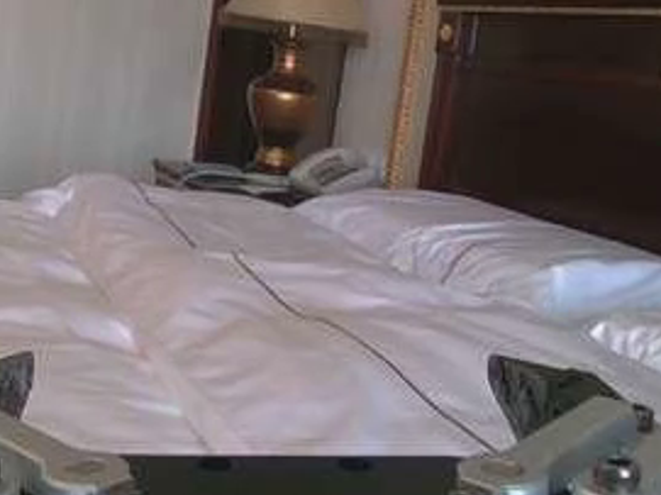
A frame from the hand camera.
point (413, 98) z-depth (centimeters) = 261
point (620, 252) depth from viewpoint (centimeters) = 171
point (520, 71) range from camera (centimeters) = 214
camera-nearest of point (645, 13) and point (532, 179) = point (645, 13)
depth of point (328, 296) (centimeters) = 114
